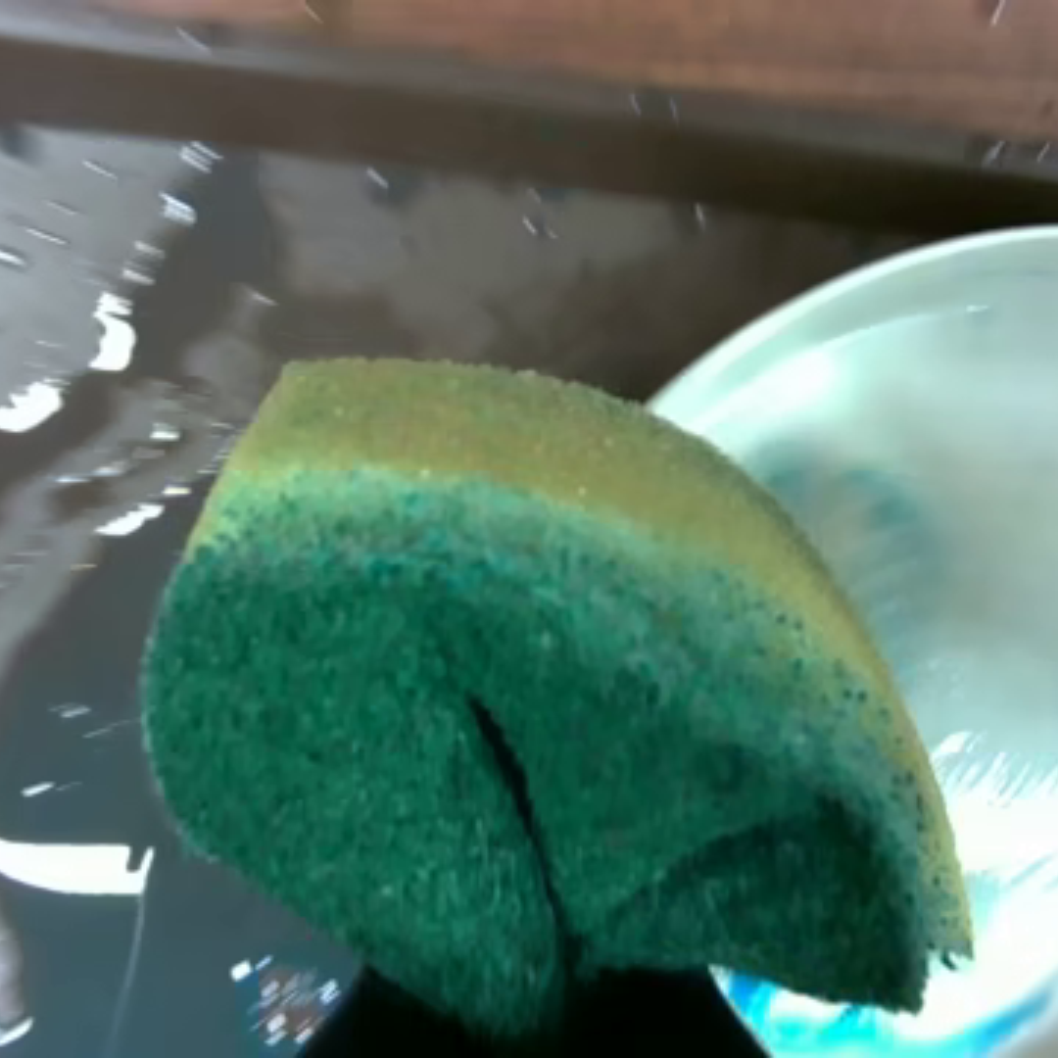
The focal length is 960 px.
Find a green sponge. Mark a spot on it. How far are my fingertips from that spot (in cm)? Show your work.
Where the fingertips would meet: at (535, 869), depth ≈ 9.5 cm
Green sponge: at (530, 730), depth ≈ 6.4 cm
Forward = object depth - fingertip depth = 6.4 - 9.5 = -3.1 cm
Right of the fingertips ≈ 0.0 cm
Down from the fingertips ≈ -2.0 cm
Distance = √(forward² + right² + down²) = √((-3.1)² + 0.0² + (-2.0)²) = 3.7 cm
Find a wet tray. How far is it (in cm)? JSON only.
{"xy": [7, 236], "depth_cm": 13.7}
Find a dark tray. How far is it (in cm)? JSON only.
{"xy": [856, 189], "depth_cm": 14.8}
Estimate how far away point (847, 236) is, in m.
0.15
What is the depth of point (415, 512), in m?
0.06
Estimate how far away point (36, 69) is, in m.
0.12
